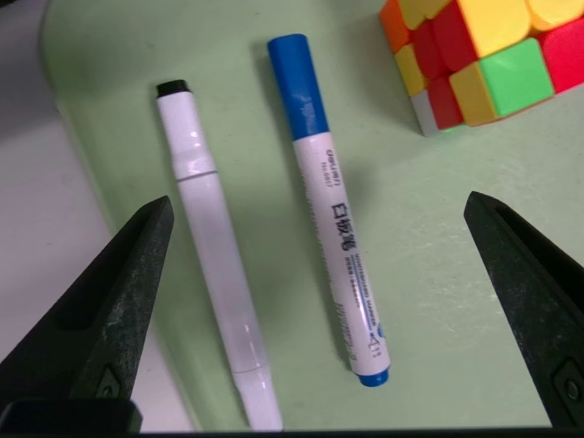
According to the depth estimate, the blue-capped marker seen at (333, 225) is 155mm from the camera.
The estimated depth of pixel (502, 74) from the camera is 114mm.
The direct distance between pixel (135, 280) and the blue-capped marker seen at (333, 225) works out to 85mm.
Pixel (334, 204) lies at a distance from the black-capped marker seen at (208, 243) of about 52mm.
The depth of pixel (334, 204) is 154mm.
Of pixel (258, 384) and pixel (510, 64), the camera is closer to pixel (510, 64).
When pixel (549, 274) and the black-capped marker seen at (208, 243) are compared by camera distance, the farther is the black-capped marker seen at (208, 243).
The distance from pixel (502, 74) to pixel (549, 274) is 61mm.
